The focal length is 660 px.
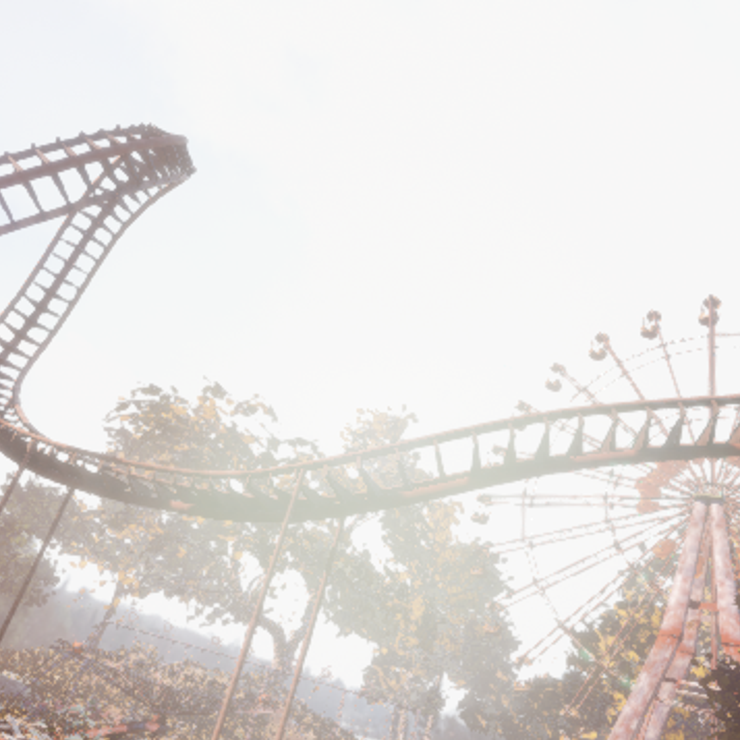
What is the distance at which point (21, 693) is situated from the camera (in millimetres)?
46031

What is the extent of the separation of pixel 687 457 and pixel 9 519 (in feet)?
252

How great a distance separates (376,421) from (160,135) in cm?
5214

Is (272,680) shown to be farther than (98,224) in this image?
Yes

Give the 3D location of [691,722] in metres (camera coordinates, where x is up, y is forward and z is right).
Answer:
(-31.60, 56.85, 28.83)

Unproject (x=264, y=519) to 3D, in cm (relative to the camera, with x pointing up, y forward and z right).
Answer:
(-425, 1859, -291)

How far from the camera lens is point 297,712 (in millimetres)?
56943

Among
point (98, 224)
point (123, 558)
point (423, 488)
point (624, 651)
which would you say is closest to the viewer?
point (423, 488)

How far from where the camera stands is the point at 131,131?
83.2 ft

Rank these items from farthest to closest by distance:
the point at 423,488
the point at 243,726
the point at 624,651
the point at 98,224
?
the point at 624,651, the point at 243,726, the point at 98,224, the point at 423,488

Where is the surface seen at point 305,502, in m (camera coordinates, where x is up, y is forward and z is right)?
(-3.77, 18.50, -1.74)

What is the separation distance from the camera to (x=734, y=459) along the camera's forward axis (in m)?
56.7

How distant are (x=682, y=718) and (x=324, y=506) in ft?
185

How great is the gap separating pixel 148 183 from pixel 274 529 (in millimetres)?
44880

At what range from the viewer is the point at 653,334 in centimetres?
6655

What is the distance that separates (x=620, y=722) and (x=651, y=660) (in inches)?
198

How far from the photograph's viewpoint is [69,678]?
167 feet

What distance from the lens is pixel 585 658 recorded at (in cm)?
6750

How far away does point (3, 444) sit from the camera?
23707mm

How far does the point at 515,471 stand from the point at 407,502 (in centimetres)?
284

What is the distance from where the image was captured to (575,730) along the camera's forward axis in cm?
6704

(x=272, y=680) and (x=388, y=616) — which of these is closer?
(x=272, y=680)

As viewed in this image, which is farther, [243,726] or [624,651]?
[624,651]
